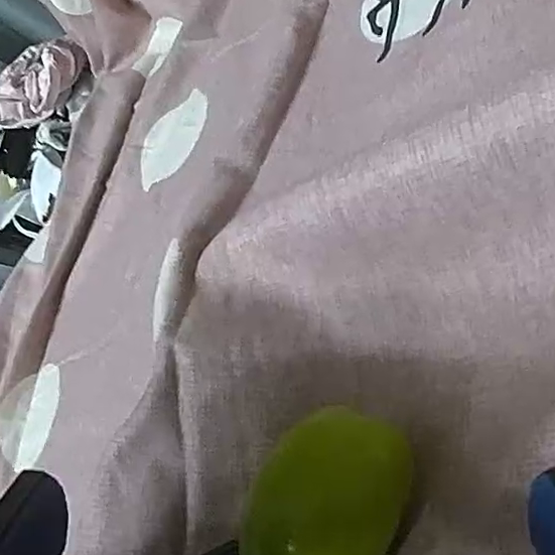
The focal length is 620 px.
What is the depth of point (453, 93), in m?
0.182
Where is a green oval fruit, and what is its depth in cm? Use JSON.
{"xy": [327, 502], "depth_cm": 12.4}
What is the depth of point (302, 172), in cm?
21.5
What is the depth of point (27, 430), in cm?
34.5
